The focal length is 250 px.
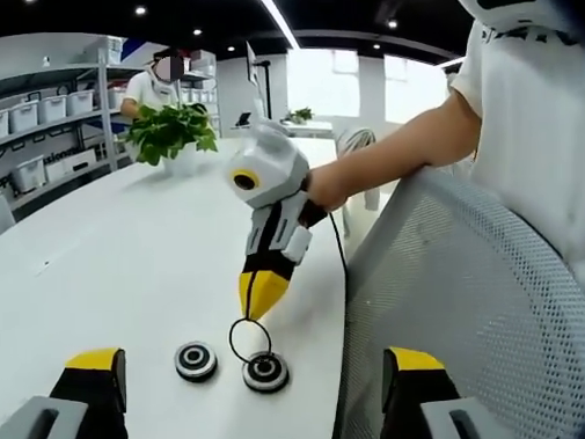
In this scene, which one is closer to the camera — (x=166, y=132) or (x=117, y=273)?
(x=117, y=273)

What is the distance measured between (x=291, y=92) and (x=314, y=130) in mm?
2111

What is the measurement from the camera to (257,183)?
0.247m

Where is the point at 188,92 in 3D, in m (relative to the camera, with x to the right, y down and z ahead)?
(-1.597, -2.098, 3.322)

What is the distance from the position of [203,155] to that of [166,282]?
1.061 meters

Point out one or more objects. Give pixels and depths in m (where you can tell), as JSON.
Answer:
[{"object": "potted plant", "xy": [172, 132], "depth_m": 0.775}, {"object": "grey mesh chair", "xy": [476, 307]}, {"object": "thin black rubber ring", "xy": [247, 337]}]

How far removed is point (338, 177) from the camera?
0.295 m

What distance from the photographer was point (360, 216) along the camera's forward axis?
122.3 centimetres

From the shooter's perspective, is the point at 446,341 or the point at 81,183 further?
the point at 81,183

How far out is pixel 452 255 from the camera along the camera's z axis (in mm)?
205

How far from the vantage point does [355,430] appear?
157 mm

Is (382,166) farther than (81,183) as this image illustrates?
No

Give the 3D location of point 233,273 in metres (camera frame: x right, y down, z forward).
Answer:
(-0.087, 0.081, 0.352)

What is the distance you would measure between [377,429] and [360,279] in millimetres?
214

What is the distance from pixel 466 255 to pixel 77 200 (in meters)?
1.146

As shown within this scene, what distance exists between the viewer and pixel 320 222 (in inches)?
20.20

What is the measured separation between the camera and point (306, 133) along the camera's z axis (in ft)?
11.983

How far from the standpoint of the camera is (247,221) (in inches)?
20.13
